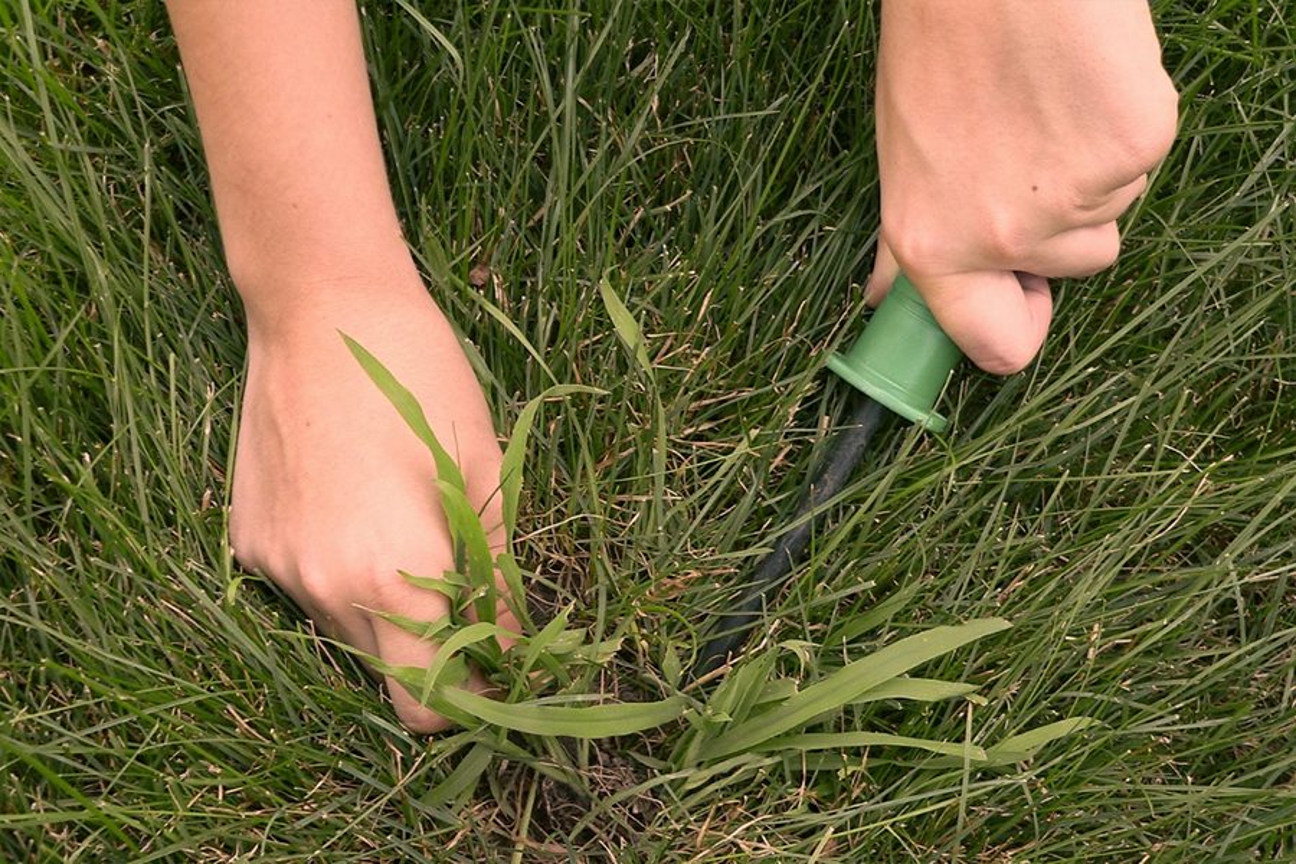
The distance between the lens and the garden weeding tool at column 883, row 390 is 66.6 cm.
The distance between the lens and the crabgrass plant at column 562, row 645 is 62.2 cm.
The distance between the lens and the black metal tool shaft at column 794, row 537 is 66.7 cm.
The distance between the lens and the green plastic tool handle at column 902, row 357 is 66.3 cm.
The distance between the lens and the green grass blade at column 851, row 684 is 61.8 cm.
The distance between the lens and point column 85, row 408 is 66.9 cm.
